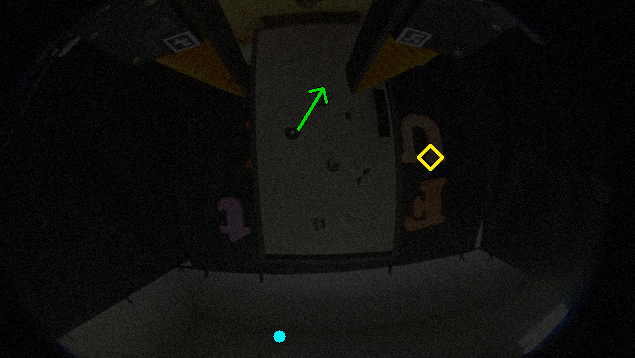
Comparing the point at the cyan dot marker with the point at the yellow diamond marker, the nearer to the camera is the point at the yellow diamond marker.
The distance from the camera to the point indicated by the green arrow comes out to 49.2 cm.
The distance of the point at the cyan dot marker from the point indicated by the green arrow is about 226.4 cm.
